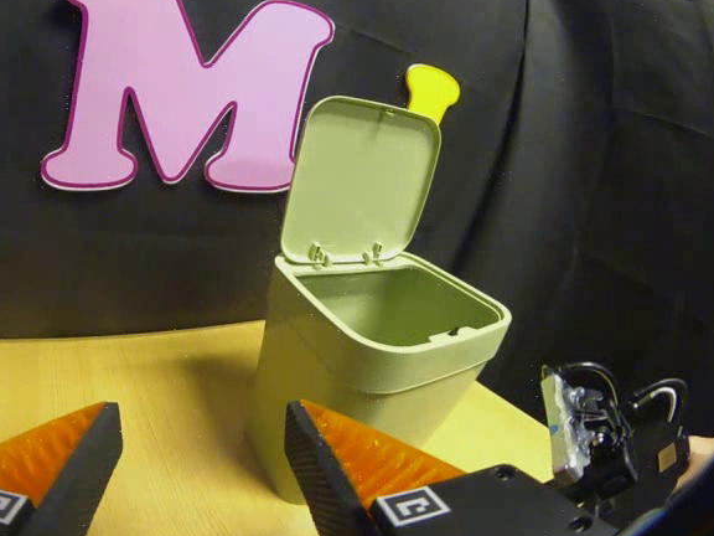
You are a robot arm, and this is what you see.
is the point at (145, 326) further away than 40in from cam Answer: no
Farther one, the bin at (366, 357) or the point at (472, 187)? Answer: the point at (472, 187)
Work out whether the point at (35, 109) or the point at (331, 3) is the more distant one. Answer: the point at (331, 3)
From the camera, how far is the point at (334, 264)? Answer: 18.1in
